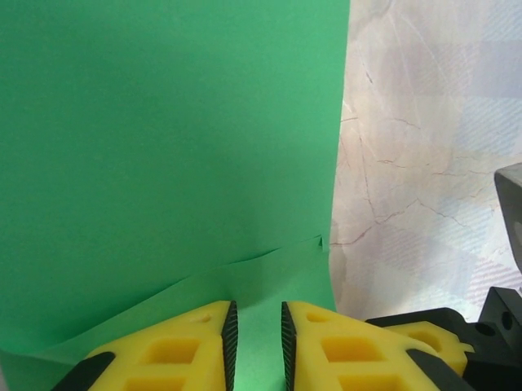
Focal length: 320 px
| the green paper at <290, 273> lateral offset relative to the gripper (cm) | right by 1.1 |
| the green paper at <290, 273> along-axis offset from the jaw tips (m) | 0.018 |
